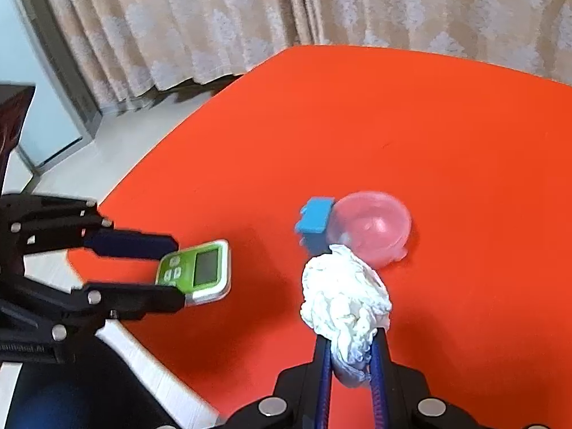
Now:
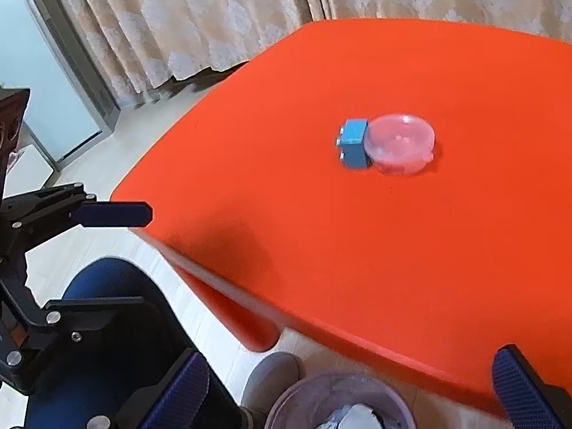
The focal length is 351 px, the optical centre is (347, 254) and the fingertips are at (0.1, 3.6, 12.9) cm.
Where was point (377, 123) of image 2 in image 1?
[345, 202]
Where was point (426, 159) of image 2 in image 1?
[397, 256]
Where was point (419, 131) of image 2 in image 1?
[392, 213]
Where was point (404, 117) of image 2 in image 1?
[377, 194]
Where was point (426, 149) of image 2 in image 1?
[399, 243]
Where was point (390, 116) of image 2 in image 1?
[361, 194]
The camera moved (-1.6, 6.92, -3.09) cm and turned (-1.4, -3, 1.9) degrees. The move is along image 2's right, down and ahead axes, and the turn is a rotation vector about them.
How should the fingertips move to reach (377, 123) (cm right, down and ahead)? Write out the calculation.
In image 1: (345, 202)
Lens distortion: too large to triangulate
Depth ~ 29.1 cm
Right of the camera ~ 2.6 cm
Down from the camera ~ -11.5 cm
From the fingertips = (right, down, depth) - fingertips = (2.6, -11.5, 29.1) - (0.1, 3.6, 12.9) = (2.5, -15.1, 16.2) cm
Would the fingertips close on that exact spot? no
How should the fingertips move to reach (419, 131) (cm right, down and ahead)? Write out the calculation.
In image 1: (392, 213)
Lens distortion: too large to triangulate
Depth ~ 27.9 cm
Right of the camera ~ 6.0 cm
Down from the camera ~ -10.5 cm
From the fingertips = (right, down, depth) - fingertips = (6.0, -10.5, 27.9) - (0.1, 3.6, 12.9) = (5.9, -14.1, 15.0) cm
Would the fingertips close on that exact spot? no
